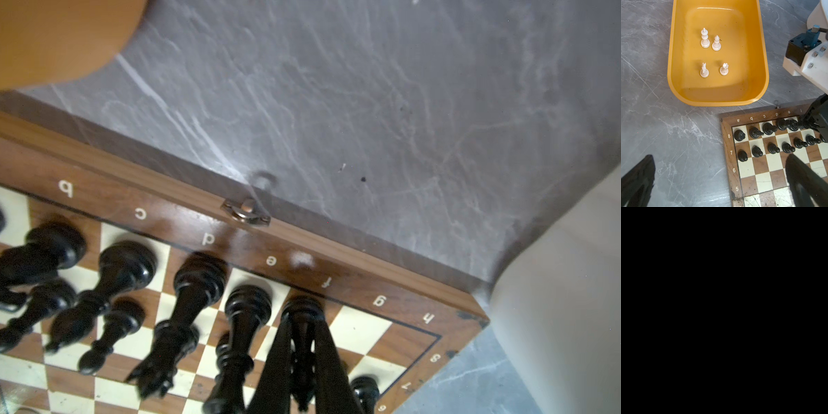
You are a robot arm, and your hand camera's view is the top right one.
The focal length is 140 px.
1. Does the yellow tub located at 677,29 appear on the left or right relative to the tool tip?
I'm going with left.
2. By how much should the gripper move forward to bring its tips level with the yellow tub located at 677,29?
About 8.2 inches along the axis.
